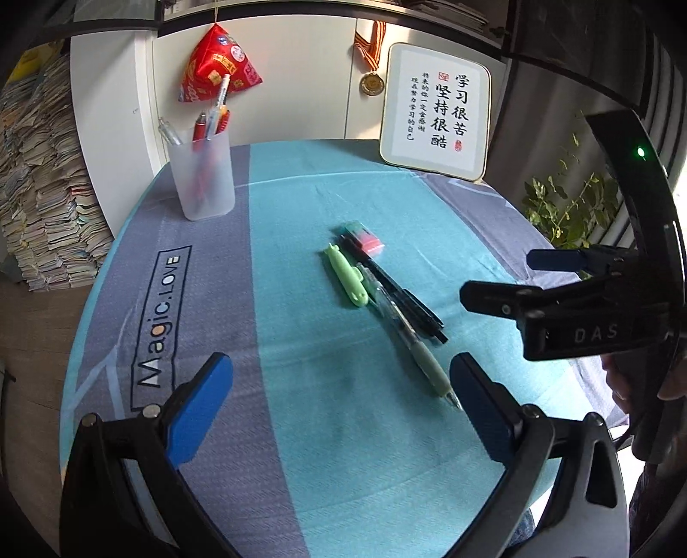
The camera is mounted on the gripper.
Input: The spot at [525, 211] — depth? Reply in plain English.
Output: The spot at [525, 211] sits about 52.3 cm away.
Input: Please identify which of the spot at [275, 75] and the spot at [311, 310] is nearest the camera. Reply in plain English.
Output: Going with the spot at [311, 310].
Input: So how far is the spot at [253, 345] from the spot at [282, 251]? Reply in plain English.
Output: They're about 9.8 cm apart.
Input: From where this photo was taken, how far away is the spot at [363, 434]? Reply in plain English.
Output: Looks like 13.5 cm.
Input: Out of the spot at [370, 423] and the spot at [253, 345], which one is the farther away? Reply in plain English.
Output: The more distant is the spot at [253, 345].
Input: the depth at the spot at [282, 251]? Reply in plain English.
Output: Close to 23.6 cm.
